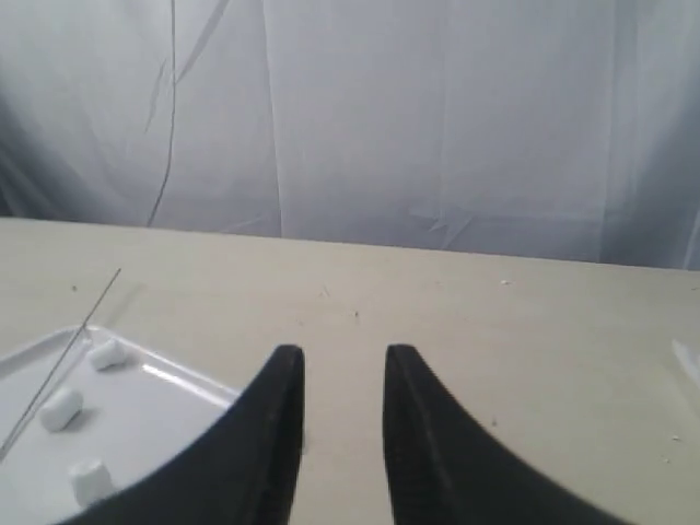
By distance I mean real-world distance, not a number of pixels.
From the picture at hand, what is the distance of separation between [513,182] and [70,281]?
0.571m

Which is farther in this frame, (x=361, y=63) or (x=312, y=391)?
(x=361, y=63)

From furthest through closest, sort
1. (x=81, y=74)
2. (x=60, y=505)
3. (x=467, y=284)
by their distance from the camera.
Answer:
1. (x=81, y=74)
2. (x=467, y=284)
3. (x=60, y=505)

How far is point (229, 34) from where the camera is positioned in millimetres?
756

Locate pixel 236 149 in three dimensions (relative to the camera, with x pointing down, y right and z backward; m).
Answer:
(-0.138, -0.171, -0.824)

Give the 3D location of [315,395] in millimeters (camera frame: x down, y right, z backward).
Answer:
(124, -26, -430)

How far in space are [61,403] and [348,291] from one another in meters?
0.293

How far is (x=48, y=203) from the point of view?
100.7 centimetres

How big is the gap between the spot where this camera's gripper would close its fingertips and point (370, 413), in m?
0.309

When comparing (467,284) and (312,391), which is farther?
(467,284)

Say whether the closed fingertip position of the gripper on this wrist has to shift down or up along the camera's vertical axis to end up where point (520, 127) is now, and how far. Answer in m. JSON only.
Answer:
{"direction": "up", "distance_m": 0.181}

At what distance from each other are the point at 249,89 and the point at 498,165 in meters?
0.369

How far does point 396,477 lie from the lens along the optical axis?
0.334 feet

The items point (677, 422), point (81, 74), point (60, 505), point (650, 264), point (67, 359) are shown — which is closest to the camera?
point (60, 505)

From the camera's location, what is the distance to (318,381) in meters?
0.447

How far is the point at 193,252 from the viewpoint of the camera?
68.2cm

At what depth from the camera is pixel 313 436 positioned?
1.274ft

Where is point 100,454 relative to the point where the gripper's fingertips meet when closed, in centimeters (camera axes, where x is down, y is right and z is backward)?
(11.3, -16.8, -24.8)

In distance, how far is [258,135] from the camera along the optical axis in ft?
2.647

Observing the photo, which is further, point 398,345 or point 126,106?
point 126,106

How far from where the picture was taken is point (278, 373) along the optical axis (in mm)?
100

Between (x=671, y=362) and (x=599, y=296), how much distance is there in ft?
0.385

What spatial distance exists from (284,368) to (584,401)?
39.5 centimetres

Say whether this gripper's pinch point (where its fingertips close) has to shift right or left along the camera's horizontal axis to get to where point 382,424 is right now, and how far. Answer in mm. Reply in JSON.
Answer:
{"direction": "right", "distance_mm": 25}

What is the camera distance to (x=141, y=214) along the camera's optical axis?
90.6 centimetres

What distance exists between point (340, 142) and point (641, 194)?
412 mm

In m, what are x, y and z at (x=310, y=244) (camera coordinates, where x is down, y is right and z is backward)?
(0.006, -0.051, -0.709)
